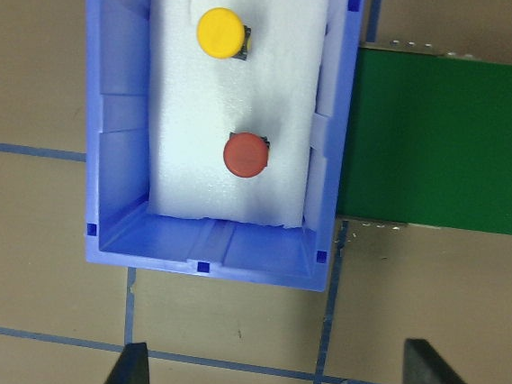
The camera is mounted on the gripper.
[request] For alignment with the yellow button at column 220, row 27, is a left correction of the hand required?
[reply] Yes.
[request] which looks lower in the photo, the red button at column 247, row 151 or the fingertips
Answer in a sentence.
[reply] In the photo, the fingertips appear lower than the red button at column 247, row 151.
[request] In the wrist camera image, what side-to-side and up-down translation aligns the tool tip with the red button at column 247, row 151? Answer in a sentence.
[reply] The move is 0.008 metres left and 0.076 metres up.
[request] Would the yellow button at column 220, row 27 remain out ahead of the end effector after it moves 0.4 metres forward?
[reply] No.
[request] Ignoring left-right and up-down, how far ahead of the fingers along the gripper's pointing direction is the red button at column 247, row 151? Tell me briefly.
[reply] Estimated 0.194 metres.
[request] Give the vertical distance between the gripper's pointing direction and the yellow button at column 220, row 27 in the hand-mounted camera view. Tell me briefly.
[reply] 0.172 metres up in the wrist view.
